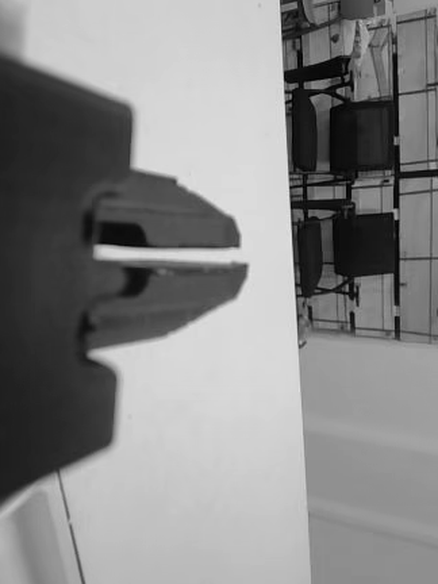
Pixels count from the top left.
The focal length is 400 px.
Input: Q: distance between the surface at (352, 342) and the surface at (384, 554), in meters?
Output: They're about 1.32 m apart.
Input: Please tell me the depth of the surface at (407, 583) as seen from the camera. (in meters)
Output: Estimated at 2.53 m.
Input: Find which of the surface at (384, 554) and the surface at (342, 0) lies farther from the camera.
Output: My answer is the surface at (384, 554).
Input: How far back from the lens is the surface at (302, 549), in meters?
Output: Looks like 0.77 m.
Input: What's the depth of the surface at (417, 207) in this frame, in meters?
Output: I'd estimate 2.51 m.
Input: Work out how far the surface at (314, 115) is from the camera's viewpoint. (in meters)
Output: I'd estimate 2.41 m.
